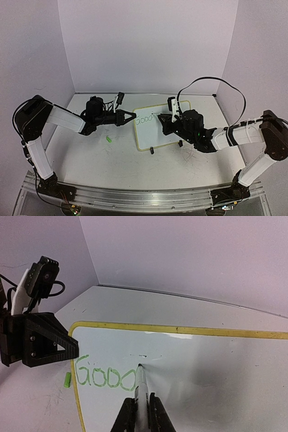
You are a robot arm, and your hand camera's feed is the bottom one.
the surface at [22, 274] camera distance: 490 millimeters
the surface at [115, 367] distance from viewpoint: 155 millimeters
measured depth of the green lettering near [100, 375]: 163 millimeters
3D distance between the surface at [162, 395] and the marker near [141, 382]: 39 millimeters
